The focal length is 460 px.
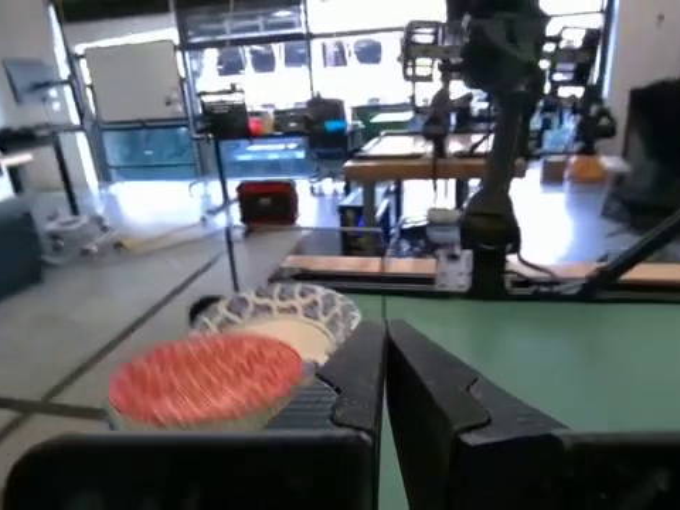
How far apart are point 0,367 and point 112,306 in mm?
698

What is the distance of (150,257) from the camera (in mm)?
3709

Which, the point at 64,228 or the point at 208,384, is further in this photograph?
the point at 64,228

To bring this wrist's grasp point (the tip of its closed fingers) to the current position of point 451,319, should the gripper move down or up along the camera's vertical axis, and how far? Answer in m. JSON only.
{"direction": "down", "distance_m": 0.079}

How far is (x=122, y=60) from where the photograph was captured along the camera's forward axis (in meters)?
4.416

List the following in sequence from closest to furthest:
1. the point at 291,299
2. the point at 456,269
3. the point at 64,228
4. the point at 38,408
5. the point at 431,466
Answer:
the point at 431,466
the point at 291,299
the point at 456,269
the point at 38,408
the point at 64,228

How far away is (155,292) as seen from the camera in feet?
9.872

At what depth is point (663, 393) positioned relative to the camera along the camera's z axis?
1.676ft

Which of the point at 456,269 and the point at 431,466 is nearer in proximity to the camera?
the point at 431,466

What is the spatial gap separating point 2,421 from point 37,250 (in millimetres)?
1963

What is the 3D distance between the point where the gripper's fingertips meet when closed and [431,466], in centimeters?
4.2

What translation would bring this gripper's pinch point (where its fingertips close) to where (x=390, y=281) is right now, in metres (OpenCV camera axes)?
(0.081, 0.027, 0.723)

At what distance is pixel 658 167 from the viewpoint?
2.668 meters

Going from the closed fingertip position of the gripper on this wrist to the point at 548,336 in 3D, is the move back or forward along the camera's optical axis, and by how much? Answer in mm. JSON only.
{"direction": "forward", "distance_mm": 532}

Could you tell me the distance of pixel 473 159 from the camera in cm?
196.5

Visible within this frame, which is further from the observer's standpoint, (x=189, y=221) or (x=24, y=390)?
(x=189, y=221)

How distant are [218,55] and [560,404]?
4.607 m

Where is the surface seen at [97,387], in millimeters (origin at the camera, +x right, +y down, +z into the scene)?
(-1075, 586, 2010)

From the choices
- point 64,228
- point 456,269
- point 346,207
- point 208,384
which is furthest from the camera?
point 64,228

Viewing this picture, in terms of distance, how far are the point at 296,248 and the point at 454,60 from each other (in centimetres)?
298.0

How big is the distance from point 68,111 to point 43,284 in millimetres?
1942

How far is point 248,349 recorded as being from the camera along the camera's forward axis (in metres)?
0.327

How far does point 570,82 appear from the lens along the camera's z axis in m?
0.464

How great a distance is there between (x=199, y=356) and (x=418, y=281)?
0.556m

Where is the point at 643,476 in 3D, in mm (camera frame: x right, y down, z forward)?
(24, 17, 36)

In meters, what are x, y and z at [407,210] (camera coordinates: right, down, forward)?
(0.522, -0.345, 3.568)

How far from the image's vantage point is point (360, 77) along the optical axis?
416.9 cm
